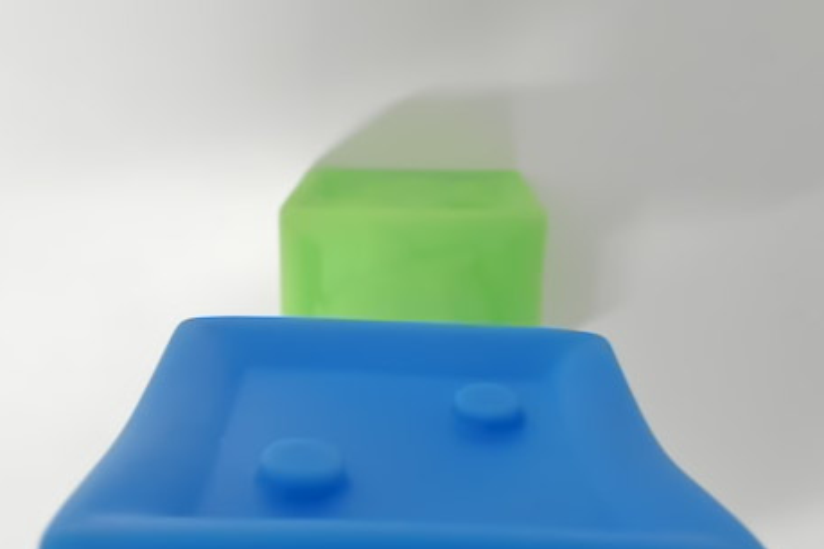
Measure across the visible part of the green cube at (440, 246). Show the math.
Real size ~ 5.3 cm
Opposite edges: (280, 243), (542, 248)
Size in pixels = sqrt((542 - 280)**2 + (248 - 243)**2) = 262 px
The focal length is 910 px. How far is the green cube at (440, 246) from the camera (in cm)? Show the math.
Depth = focal length * real size / size in pixels = 910 * 5.3 / 262 = 18.4 cm
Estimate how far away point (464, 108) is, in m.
0.224
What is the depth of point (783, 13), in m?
0.218
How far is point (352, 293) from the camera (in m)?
0.186
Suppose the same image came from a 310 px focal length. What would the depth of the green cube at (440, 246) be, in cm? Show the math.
Depth = focal length * real size / size in pixels = 310 * 5.3 / 262 = 6.3 cm
